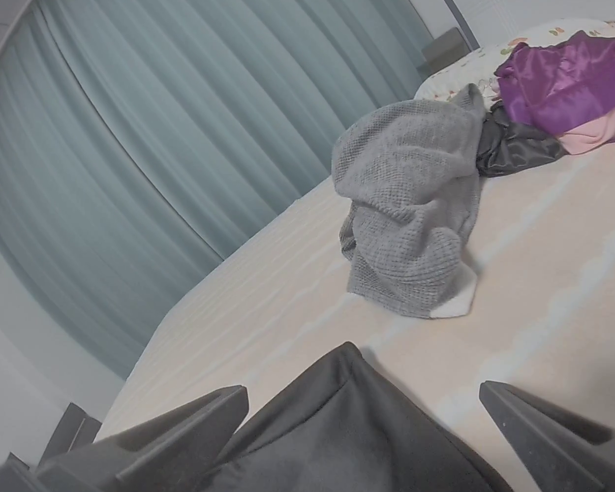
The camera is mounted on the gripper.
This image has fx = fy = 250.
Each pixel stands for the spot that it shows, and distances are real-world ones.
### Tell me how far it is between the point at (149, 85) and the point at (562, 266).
1691 millimetres

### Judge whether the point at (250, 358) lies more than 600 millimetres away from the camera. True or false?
false

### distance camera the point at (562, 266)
106 millimetres

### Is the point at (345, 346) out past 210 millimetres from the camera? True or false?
false

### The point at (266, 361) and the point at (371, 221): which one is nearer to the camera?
the point at (371, 221)

